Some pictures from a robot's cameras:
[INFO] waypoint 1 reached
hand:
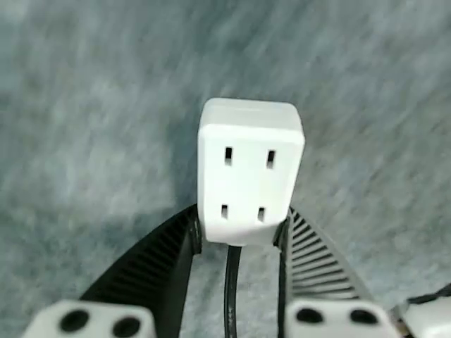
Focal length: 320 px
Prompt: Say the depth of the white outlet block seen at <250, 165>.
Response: ~9.7 cm

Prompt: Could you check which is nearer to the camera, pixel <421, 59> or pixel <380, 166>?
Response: pixel <421, 59>

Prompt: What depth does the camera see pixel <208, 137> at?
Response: ~9.0 cm

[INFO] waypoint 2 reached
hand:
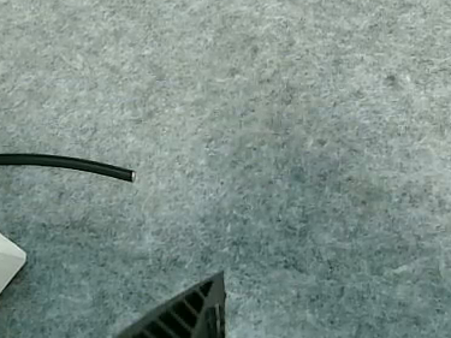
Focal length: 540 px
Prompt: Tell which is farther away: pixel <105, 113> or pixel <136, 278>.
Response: pixel <105, 113>

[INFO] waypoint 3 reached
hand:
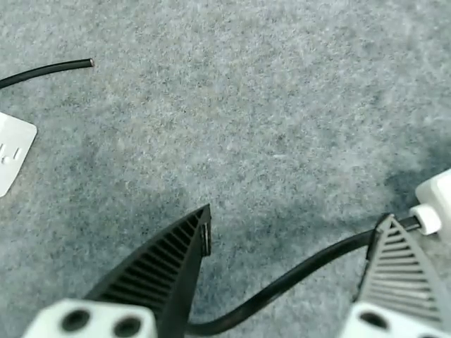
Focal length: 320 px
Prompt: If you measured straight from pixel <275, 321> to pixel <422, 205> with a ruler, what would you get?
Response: ~7.9 cm

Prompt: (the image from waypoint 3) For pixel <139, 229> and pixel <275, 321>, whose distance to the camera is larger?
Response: pixel <139, 229>

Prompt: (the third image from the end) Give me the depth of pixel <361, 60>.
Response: ~9.7 cm

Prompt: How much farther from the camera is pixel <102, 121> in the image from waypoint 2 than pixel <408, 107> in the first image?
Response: 14.6 cm

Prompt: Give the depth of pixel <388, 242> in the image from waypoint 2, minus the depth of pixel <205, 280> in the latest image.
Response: 5.9 cm

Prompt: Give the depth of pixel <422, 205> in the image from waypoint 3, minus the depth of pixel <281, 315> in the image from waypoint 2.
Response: -7.1 cm

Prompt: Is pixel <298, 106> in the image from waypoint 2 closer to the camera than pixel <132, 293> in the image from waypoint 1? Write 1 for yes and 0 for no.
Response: 0

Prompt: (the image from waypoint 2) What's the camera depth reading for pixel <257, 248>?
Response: ~21.6 cm

